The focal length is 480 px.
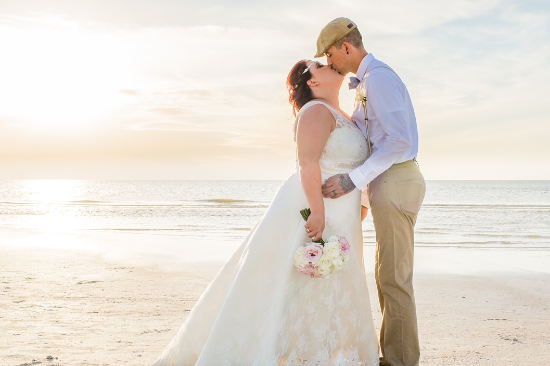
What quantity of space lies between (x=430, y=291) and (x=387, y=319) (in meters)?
3.36

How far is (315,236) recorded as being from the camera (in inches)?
121

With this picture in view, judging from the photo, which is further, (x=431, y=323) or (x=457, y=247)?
(x=457, y=247)

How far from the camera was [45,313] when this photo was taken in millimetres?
5010

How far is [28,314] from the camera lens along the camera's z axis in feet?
16.3

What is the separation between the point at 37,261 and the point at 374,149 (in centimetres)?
712

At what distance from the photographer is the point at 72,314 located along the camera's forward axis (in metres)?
5.00

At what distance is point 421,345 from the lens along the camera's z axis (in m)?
4.11

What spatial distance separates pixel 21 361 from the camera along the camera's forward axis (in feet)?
11.9

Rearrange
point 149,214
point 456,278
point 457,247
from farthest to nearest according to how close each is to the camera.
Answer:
point 149,214 > point 457,247 > point 456,278

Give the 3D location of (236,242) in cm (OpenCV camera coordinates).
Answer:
(-92, 143, 1177)

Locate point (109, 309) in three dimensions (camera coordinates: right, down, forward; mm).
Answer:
(-1753, 1335, 5264)

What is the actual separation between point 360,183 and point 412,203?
35cm

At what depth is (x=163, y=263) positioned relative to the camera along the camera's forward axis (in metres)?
8.39

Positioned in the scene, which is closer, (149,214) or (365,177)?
(365,177)

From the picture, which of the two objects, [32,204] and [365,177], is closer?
[365,177]

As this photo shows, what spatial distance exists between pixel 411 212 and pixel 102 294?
171 inches

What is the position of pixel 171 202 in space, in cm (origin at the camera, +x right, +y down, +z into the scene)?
(-721, 134, 3411)

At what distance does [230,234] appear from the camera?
538 inches

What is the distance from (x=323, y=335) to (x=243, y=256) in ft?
2.37

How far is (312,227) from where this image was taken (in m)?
3.05

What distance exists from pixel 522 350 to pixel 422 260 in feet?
16.7

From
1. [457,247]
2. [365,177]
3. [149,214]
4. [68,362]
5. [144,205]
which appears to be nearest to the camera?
[365,177]
